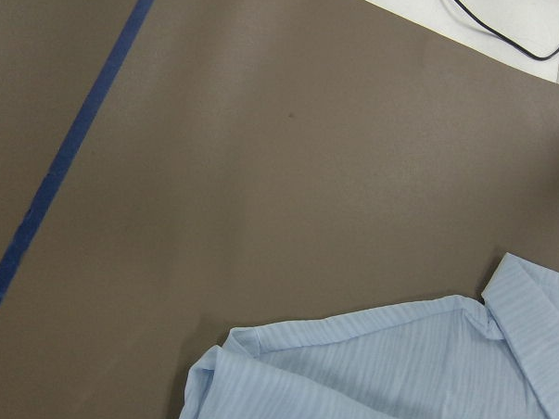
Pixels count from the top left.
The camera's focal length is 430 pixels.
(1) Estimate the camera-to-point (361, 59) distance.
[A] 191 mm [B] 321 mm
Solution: B
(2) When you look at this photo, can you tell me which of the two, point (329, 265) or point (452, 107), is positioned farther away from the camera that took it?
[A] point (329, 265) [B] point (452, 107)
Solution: B
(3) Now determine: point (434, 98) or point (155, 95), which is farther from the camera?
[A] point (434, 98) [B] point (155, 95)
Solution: A
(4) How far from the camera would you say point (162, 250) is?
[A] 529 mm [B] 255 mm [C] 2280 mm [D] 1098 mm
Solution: B
